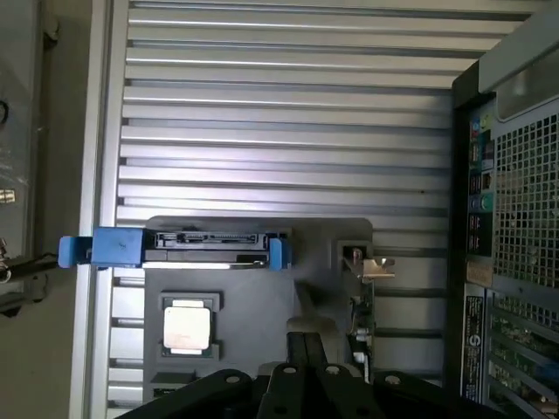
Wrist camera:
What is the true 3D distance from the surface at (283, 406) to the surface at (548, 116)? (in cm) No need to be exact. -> 25 cm
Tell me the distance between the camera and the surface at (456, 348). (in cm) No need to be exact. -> 32 cm
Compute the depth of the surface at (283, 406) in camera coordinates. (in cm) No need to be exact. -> 8 cm
